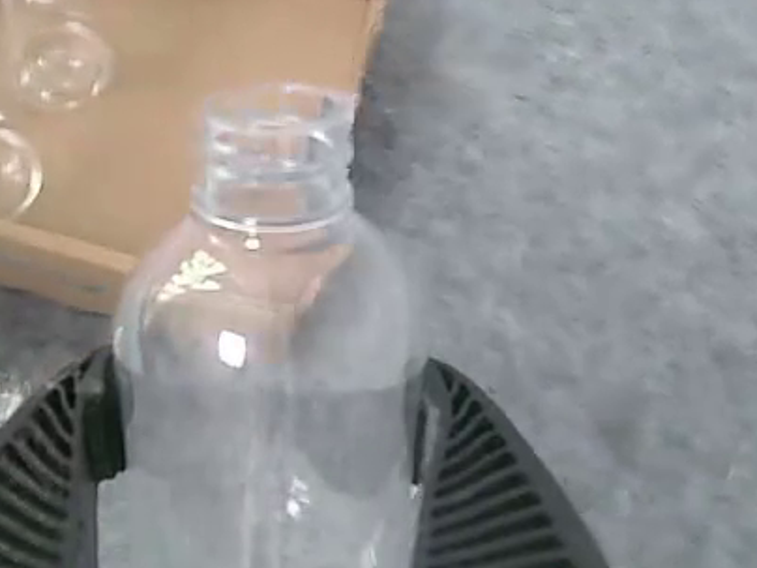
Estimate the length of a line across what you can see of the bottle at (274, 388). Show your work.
Physical span ≈ 4.3 cm
Edge pixels: (122, 388), (413, 388)
Span in pixels = 413 - 122 = 291 px
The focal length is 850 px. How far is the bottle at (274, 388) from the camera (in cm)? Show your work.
Depth = focal length · physical span / span in pixels = 850 · 4.3 / 291 = 12.6 cm
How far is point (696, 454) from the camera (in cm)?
26.1
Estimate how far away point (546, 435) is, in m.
0.26
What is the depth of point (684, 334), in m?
0.28
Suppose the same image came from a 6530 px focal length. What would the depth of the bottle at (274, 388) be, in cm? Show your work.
Depth = focal length · physical span / span in pixels = 6530 · 4.3 / 291 = 96.5 cm
